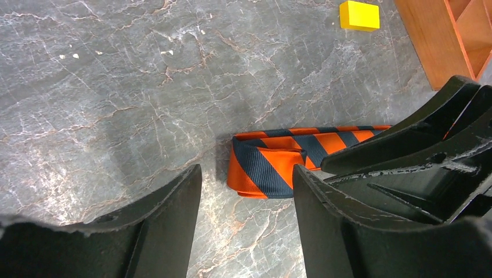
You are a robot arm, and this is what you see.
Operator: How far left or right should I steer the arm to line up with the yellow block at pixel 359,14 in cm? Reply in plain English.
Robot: 12.0 centimeters to the right, more or less.
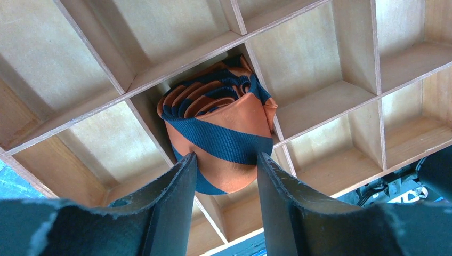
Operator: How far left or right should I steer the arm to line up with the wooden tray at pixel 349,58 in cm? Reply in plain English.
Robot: 10.3 centimeters to the right, more or less.
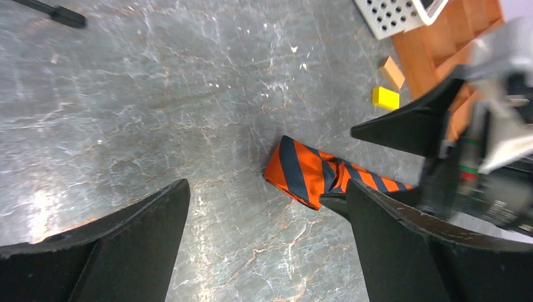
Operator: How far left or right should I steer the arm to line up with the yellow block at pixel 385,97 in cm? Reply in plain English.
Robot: 17.8 centimeters to the right, more or less.
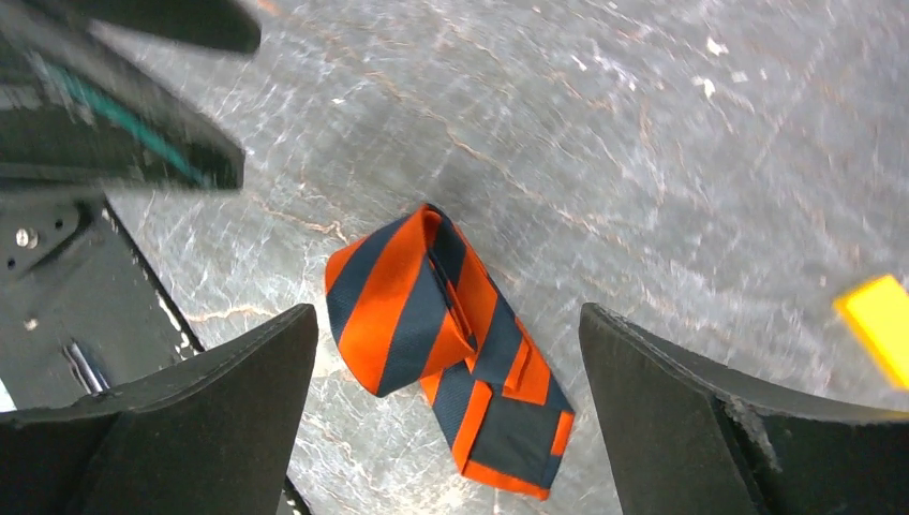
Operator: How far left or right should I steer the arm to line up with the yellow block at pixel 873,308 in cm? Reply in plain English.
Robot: 21.0 centimeters to the right, more or less.
